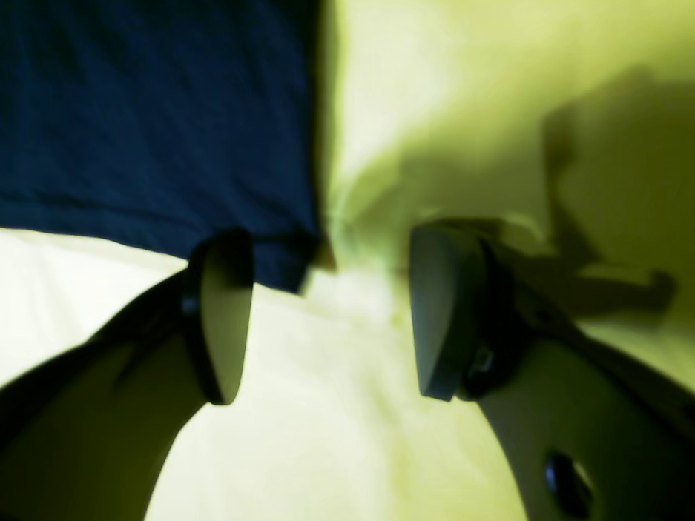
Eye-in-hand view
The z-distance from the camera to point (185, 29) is 132 millimeters.
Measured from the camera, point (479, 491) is 154 millimeters away.
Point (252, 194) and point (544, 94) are 97 millimeters apart.
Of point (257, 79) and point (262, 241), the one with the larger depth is point (262, 241).
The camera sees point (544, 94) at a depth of 96 millimeters.
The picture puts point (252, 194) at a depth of 146 millimeters.
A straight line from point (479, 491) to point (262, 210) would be 135 millimeters long.
